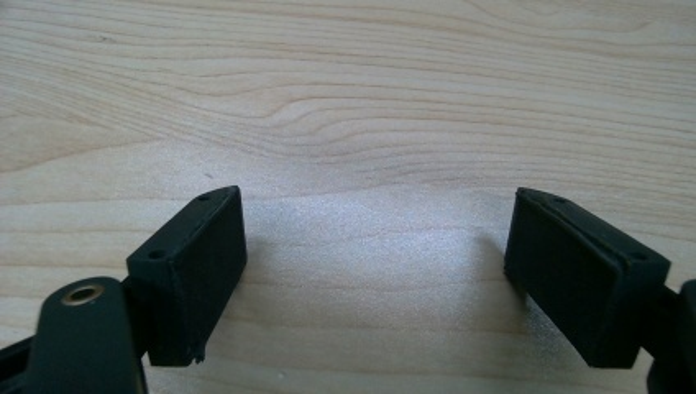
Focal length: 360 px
Depth to the surface at (178, 86), please. Answer in a sentence.
Answer:
The surface at (178, 86) sits about 5.2in away.
Need to know the nearer one: the surface at (102, 261) or the surface at (486, 87). Tell me briefly.
Answer:
the surface at (102, 261)
Q: distance between the surface at (178, 86) and the surface at (672, 82)? Tell me briefly.
Answer:
Somewhere around 7.3in.
Which is farther from the spot the photo was taken from, the surface at (672, 82) or the surface at (301, 334)? Answer in a sentence.
Answer:
The more distant is the surface at (672, 82).
The surface at (555, 350) and the surface at (626, 161): which is further from the camera? Answer in a sentence.
Answer:
That would be the surface at (626, 161).
